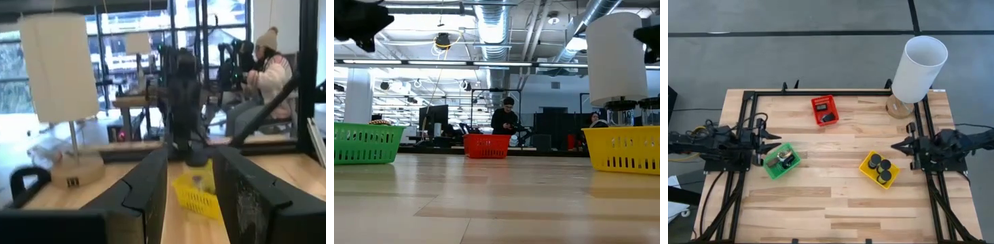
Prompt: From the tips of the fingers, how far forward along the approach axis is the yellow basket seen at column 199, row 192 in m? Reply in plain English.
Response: Around 0.297 metres to go.

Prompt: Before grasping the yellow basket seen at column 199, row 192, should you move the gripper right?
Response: yes

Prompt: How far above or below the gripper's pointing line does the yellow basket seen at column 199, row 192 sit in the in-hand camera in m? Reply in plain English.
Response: That's 0.247 metres down, gripper frame.

